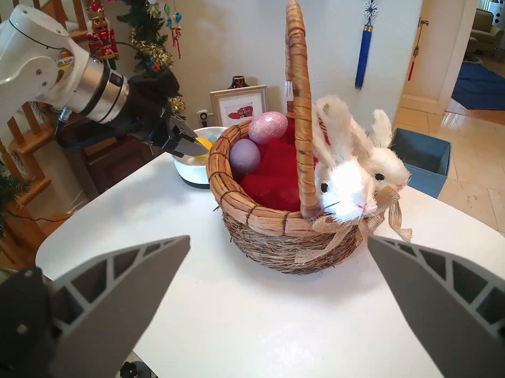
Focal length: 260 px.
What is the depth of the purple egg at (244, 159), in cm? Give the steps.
Physical size ≈ 4.6 cm
Endpoints: (238, 140), (249, 172)
Size in the image = sqrt((249 - 238)^2 + (172 - 140)^2) = 34 px
Distance = focal length * physical size / size in the image = 260 * 4.6 / 34 = 35.2 cm
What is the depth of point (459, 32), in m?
2.096
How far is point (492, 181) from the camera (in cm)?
168.4
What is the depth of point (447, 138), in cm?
214.9
